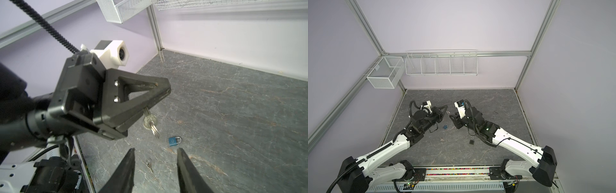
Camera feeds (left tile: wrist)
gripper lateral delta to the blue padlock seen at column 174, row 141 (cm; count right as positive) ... 6.5
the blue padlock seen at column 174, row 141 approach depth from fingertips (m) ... 0.192
